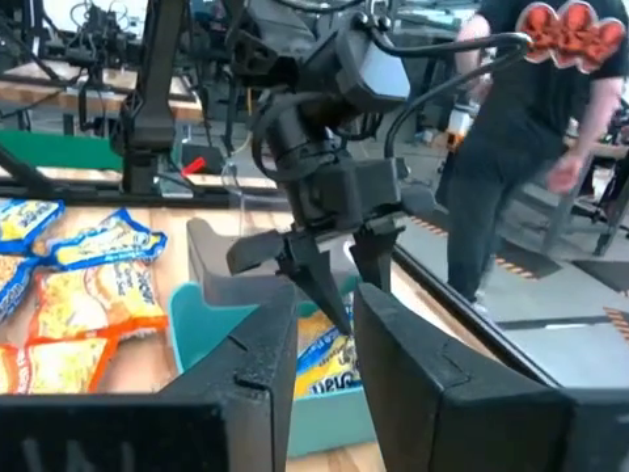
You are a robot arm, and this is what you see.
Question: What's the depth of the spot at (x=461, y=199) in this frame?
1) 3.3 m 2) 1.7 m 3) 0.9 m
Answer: 2

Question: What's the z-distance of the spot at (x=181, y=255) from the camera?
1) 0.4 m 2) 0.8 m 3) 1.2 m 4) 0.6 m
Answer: 4

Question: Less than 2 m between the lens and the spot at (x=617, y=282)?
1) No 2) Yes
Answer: 1

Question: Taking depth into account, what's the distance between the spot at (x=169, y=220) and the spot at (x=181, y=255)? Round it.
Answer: 0.1 m.

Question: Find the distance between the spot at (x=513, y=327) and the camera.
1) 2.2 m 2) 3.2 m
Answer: 1

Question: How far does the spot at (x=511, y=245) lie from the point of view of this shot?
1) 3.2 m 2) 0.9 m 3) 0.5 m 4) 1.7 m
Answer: 1

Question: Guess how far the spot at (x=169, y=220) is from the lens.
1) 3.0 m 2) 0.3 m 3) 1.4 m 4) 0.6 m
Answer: 4

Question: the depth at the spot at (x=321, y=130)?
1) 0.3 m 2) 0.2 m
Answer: 1

